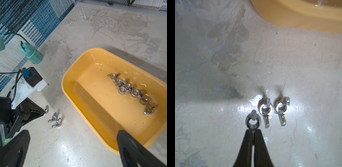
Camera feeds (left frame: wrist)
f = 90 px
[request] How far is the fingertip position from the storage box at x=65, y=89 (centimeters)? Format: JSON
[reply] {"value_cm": 19.9}
